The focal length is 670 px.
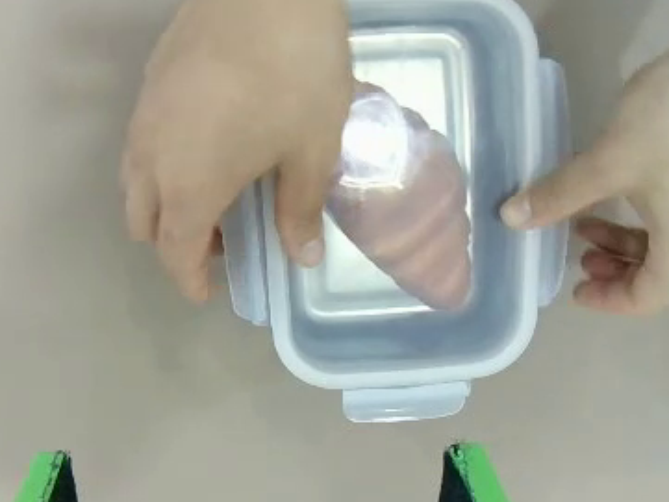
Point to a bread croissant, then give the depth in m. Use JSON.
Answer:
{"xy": [421, 213], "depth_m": 0.323}

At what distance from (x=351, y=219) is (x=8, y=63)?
0.21 m

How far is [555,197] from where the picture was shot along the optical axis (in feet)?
0.96

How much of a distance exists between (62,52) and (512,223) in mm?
251

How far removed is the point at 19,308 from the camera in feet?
1.20

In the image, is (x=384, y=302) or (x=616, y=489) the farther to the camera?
(x=616, y=489)

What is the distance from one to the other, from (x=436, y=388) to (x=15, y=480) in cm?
27.8

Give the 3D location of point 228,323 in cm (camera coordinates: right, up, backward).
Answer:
(-6.0, -4.1, -37.8)

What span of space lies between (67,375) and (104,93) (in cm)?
16.9

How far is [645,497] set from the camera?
1.440 ft

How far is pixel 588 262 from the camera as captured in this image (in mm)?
339

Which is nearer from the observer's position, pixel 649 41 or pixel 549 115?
pixel 549 115

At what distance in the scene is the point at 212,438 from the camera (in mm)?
395

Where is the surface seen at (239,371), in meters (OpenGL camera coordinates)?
(-0.055, -0.070, -0.386)

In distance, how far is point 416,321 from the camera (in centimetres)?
38.7

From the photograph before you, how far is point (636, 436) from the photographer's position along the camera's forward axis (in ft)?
1.39

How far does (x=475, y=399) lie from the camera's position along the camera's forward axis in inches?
15.91
